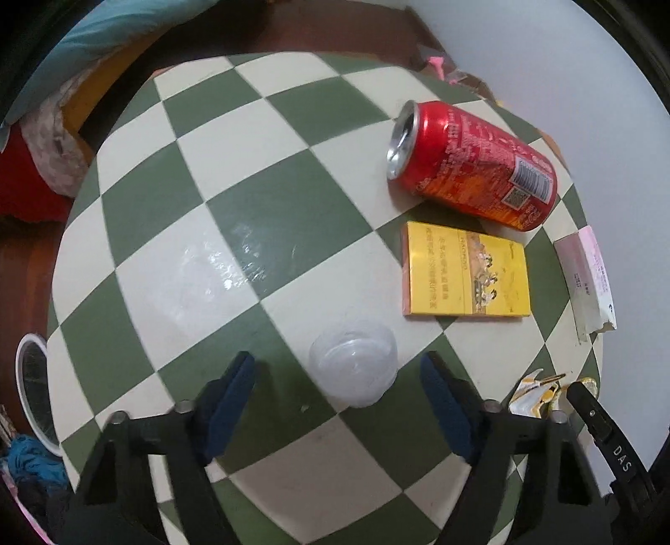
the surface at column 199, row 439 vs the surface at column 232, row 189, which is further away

the surface at column 232, row 189

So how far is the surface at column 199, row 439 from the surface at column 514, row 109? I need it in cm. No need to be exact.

104 cm

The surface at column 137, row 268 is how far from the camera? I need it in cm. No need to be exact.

14 cm

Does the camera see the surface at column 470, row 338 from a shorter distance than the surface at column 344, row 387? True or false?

false

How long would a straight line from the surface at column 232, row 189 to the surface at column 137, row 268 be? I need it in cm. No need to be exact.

9 cm

